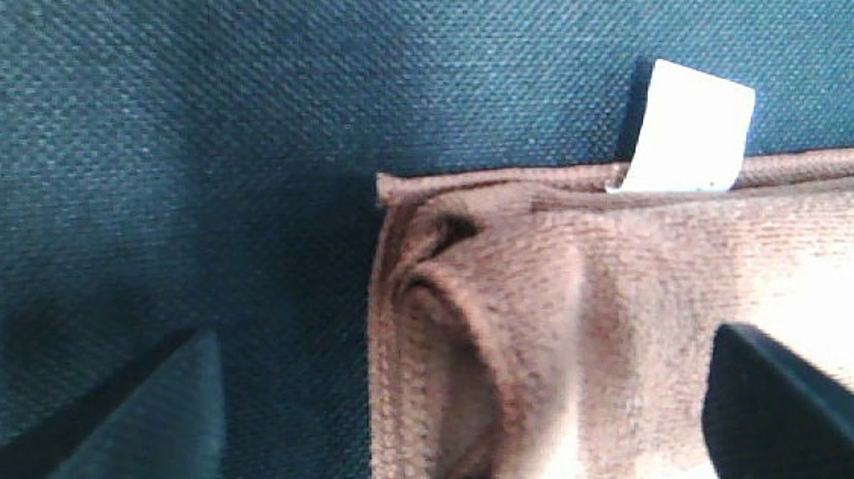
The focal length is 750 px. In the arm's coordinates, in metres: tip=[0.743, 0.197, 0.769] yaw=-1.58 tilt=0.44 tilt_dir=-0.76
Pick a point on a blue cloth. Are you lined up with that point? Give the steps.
Blue cloth: pixel (226, 35)
Spot straight below the gripper: (447, 365)
Error right in the image ≈ -0.036 m
Error up in the image ≈ 0.058 m
Image right, in the arm's axes = (cos(yaw), sin(yaw)) = (cos(-1.58), sin(-1.58)) = (-0.009, -1.000)
Image up, in the arm's axes = (-sin(yaw), cos(yaw)) = (1.000, -0.009)
Move = error right * image right + error up * image up = -0.036 * (-0.009, -1.000) + 0.058 * (1.000, -0.009) = (0.058, 0.035) m
Target = tip + move = (0.743, 0.197) + (0.058, 0.035) = (0.801, 0.232) m
Distance to move = sqrt(0.058^2 + 0.035^2) = 0.068 m
Lined up (within 0.02 m)? 0.068 >= 0.02, so no
